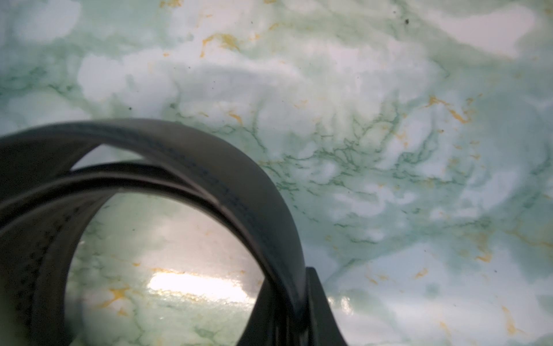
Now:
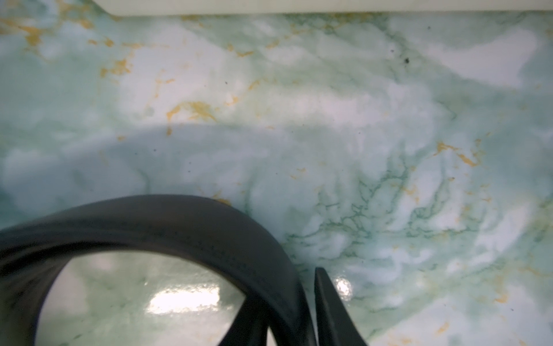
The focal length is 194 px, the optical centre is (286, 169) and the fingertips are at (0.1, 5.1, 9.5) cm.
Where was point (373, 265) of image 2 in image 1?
[358, 197]
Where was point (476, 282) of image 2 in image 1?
[459, 235]
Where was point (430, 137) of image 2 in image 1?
[422, 90]
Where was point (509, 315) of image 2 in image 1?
[491, 276]
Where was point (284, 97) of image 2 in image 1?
[297, 40]
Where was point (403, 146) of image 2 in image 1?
[397, 95]
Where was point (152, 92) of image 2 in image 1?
[194, 23]
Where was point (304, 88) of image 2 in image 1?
[314, 34]
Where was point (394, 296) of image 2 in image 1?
[375, 231]
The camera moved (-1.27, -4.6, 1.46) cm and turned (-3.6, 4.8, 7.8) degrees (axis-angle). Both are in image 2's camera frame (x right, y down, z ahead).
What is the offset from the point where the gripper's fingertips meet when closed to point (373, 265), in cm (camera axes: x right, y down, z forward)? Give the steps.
Match in image 1: (358, 197)
Lens distortion: small
With the camera's turn undone = (358, 197) rotated by (3.6, -4.8, -7.8) degrees = (342, 175)
Disparity in y = 175 - 265 = -90 px
Pixels from centre = 175 - 169 = 6 px
Depth = (focal length * move down - pixels from centre * move ahead) / disparity = (194 * (-4.6) - 6 * 1.46) / (-90) = (-892.4 - 8.76) / (-90) = -901.16 / (-90) = 10.0 cm
Right of the camera: about 4.4 cm
Down from the camera: about 4.6 cm
From the fingertips = (right, down, depth) - fingertips = (4.4, 4.6, 10.0) - (0.1, 5.1, 9.5) = (4.3, -0.5, 0.5) cm
Would closing now pinch that exact spot? maybe
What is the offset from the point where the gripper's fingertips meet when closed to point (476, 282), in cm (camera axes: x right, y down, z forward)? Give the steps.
Match in image 1: (459, 235)
Lens distortion: small
With the camera's turn undone = (459, 235) rotated by (3.6, -4.8, -7.8) degrees = (435, 197)
Disparity in y = 197 - 282 = -85 px
Pixels from centre = 197 - 169 = 28 px
Depth = (focal length * move down - pixels from centre * move ahead) / disparity = (194 * (-4.6) - 28 * 1.46) / (-85) = (-892.4 - 40.88) / (-85) = -933.28 / (-85) = 11.0 cm
Right of the camera: about 10.8 cm
Down from the camera: about 6.0 cm
From the fingertips = (right, down, depth) - fingertips = (10.8, 6.0, 11.0) - (0.1, 5.1, 9.5) = (10.7, 0.9, 1.5) cm
Would closing now pinch that exact spot? no
